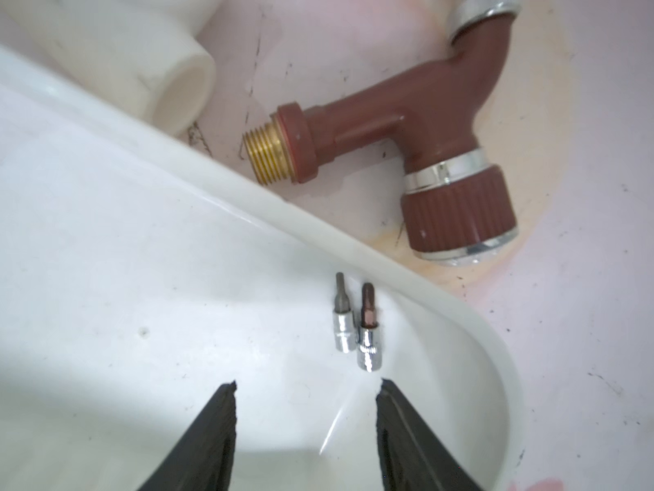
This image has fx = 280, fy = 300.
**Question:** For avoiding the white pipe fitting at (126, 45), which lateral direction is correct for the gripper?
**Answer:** right

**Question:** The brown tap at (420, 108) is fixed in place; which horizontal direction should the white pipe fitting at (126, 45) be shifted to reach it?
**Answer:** right

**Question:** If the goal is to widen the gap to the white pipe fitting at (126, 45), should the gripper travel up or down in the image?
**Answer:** down

